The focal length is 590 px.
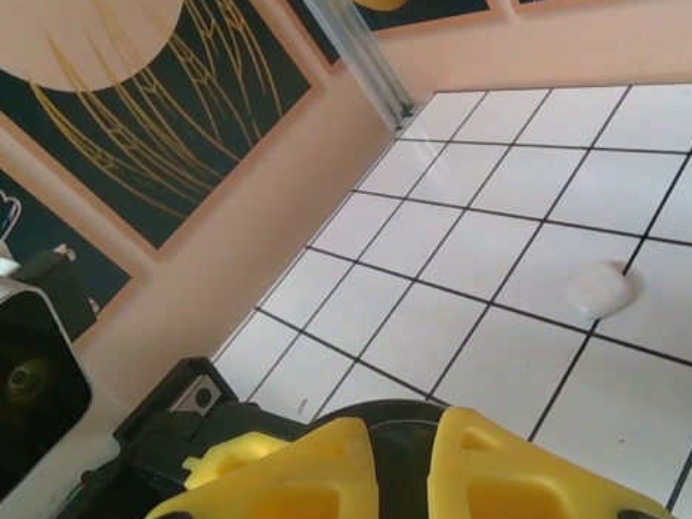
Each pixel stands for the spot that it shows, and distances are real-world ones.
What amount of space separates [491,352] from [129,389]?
0.460 metres

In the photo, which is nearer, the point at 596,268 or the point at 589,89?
the point at 596,268

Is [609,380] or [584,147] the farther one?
[584,147]

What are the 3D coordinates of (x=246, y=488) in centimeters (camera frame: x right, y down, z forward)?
(-1.2, 2.7, 7.1)

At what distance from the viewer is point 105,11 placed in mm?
651

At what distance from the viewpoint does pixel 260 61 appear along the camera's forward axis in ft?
2.521

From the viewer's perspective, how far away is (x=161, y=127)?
70.8cm

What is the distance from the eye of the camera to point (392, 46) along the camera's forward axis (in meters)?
0.818

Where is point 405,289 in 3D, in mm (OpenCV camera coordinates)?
(62, 30, 595)

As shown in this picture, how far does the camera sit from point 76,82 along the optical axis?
25.45 inches

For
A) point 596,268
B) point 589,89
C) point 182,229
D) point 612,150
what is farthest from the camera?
point 182,229

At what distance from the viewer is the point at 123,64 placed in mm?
671

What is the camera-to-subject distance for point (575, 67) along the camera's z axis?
2.087 ft

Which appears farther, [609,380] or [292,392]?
[292,392]

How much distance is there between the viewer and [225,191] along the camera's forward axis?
768 millimetres

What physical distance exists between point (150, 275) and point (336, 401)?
12.23 inches

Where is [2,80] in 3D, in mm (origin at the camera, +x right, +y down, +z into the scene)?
(-348, -182, 607)

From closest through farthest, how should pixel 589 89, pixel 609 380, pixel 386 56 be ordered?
pixel 609 380 → pixel 589 89 → pixel 386 56

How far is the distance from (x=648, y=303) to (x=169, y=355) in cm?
56.1

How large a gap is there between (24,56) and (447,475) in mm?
684

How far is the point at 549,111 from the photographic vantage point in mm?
652

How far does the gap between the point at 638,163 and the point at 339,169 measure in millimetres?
446

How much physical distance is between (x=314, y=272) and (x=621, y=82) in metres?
0.412
